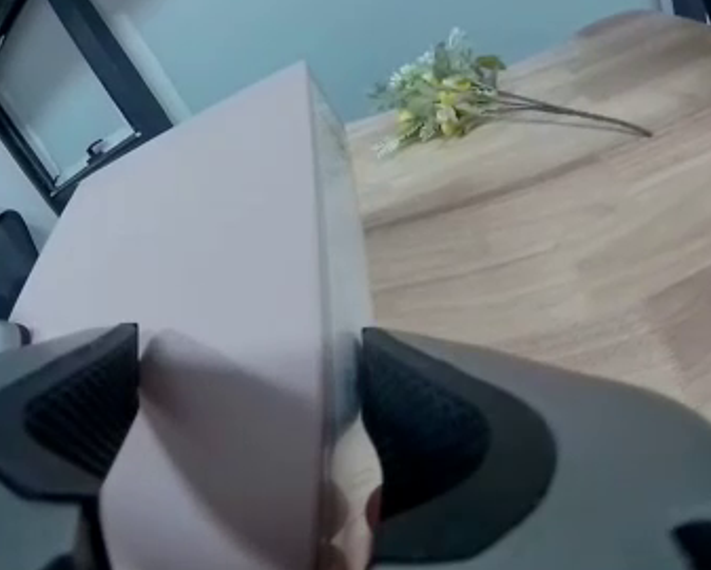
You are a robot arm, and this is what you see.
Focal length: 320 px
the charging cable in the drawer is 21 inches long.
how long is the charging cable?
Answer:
21 inches
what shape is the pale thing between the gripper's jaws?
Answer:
rectangular and boxy
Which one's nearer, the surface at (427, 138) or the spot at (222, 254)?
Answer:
the spot at (222, 254)
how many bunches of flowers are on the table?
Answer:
just one
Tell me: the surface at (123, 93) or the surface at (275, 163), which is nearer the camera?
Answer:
the surface at (275, 163)
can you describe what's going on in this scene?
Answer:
a gripper with dark ridged pads has its jaws around a pale pinkish, box-like object. behind it is a light wooden surface with a small bunch of yellow and white flowers lying on it. there's a blue-grey background and a dark frame at the upper left.
